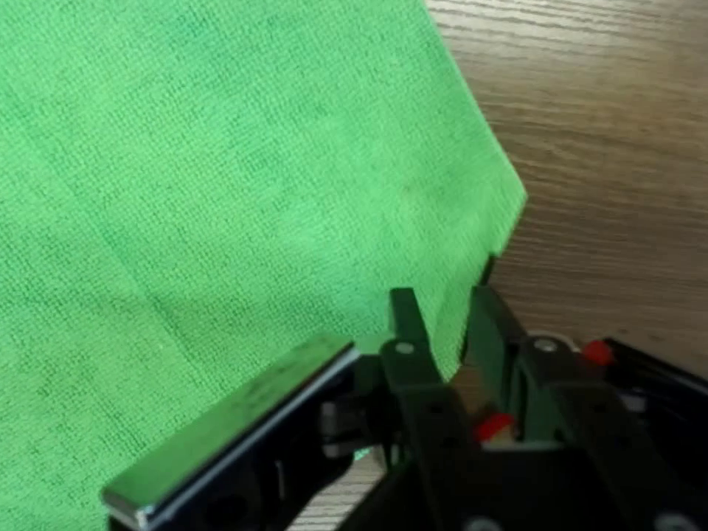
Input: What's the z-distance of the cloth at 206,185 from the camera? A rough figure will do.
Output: Looks like 200mm.
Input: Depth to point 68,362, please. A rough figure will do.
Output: About 210mm.
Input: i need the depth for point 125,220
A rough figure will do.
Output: That's 200mm.
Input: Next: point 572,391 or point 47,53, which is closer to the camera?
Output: The nearer one is point 572,391.
